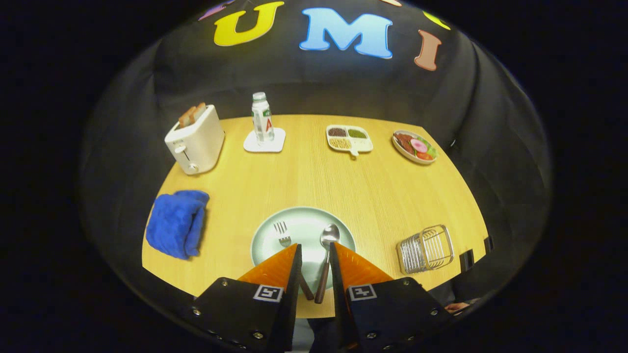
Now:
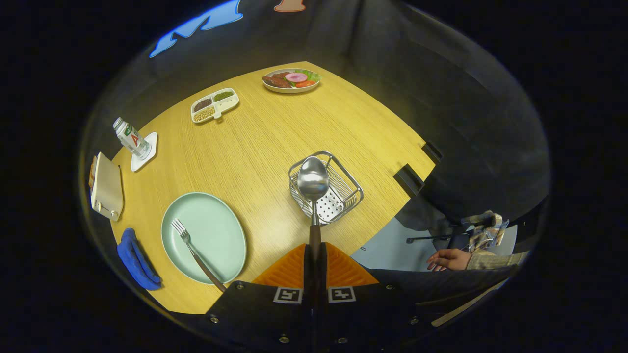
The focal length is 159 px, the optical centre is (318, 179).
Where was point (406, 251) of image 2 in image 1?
hidden
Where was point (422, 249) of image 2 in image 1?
hidden
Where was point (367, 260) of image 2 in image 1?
hidden
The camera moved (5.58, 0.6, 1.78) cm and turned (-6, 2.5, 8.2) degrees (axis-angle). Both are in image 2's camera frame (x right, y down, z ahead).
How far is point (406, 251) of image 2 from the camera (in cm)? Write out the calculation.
In image 1: hidden, so can't triangulate
Depth ≈ 103.2 cm
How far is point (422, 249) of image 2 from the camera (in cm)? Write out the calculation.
In image 1: hidden, so can't triangulate
Depth ≈ 104.3 cm
